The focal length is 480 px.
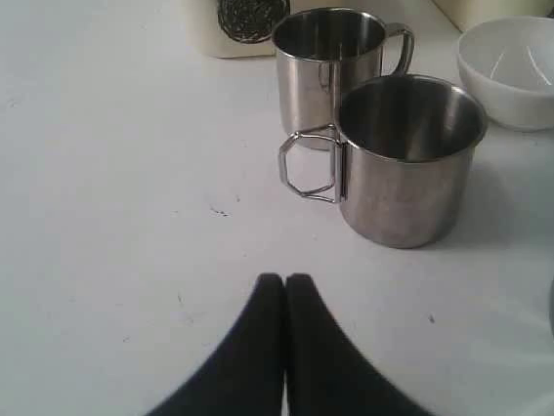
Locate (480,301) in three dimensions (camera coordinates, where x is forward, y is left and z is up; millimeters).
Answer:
(262, -108, -50)

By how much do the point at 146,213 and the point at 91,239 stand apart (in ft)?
0.124

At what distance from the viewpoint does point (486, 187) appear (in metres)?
0.322

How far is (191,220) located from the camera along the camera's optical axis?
1.050 ft

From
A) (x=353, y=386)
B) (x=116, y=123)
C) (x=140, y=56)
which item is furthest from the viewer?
(x=140, y=56)

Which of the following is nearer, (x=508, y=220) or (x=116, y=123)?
(x=508, y=220)

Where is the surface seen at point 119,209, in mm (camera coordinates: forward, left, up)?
(333, 108, -1)

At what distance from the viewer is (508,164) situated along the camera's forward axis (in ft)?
1.102

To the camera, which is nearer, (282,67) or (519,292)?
(519,292)

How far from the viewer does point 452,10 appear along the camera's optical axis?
0.470m

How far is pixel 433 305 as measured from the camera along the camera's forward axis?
26.2cm

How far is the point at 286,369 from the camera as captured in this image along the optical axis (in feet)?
0.322

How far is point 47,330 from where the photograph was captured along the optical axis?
0.269 meters

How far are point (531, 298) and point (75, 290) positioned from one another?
9.95 inches

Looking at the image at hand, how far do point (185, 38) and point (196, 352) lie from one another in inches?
14.76

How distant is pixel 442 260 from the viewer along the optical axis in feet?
0.926

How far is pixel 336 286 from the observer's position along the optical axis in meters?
0.274

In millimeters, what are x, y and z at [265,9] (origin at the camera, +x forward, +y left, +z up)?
(427, 11, 180)

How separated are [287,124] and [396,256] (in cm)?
14.3

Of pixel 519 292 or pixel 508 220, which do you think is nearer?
pixel 519 292

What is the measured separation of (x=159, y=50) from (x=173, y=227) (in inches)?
10.46

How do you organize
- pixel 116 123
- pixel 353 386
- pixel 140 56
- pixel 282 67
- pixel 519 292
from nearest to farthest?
pixel 353 386 → pixel 519 292 → pixel 282 67 → pixel 116 123 → pixel 140 56

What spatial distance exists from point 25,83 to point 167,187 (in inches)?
9.32
